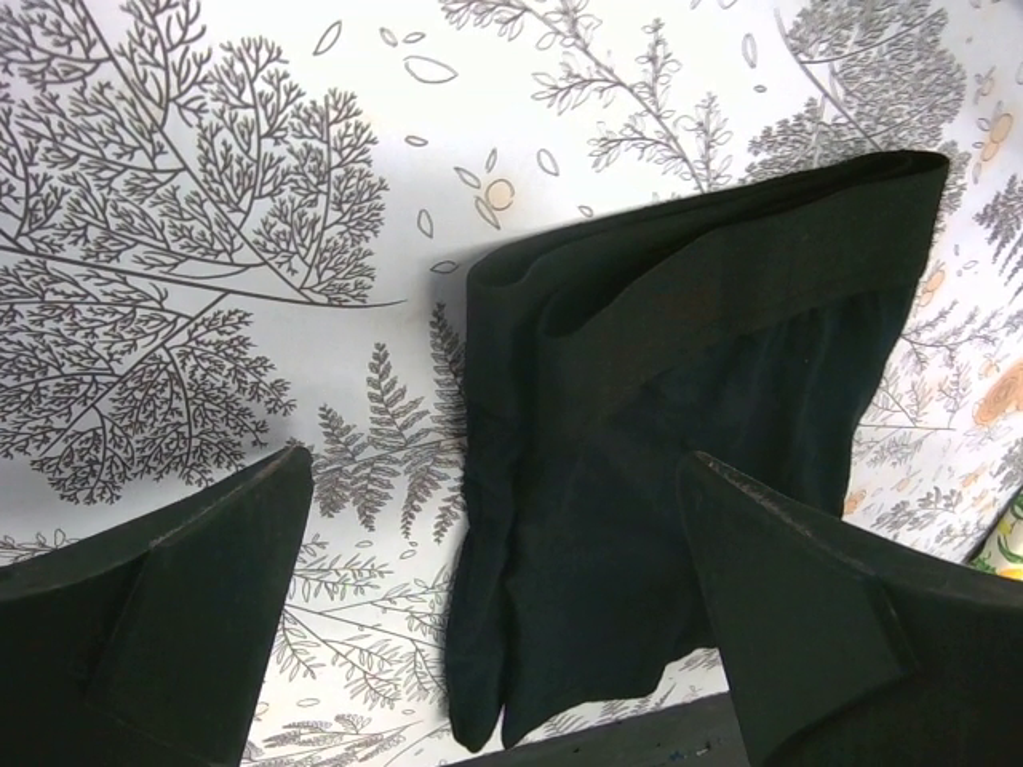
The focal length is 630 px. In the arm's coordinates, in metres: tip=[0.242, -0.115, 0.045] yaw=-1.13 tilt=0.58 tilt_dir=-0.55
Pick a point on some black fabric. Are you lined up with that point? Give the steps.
Black fabric: pixel (729, 320)
Where the gripper would land: (440, 401)
Error right in the image ≈ 0.089 m
Error up in the image ≈ 0.011 m
Image right, in the arm's axes = (cos(yaw), sin(yaw)) = (cos(-1.13), sin(-1.13)) = (0.427, -0.904)
Image up, in the arm's axes = (-sin(yaw), cos(yaw)) = (0.904, 0.427)
Move = error right · image right + error up · image up = 0.089 · (0.427, -0.904) + 0.011 · (0.904, 0.427) = (0.048, -0.076) m
New position = tip + move = (0.242, -0.115) + (0.048, -0.076) = (0.290, -0.191) m
Length of the move = √(0.048² + (-0.076)²) = 0.090 m
Lined up (within 0.02 m)? 0.090 ≥ 0.02, so no
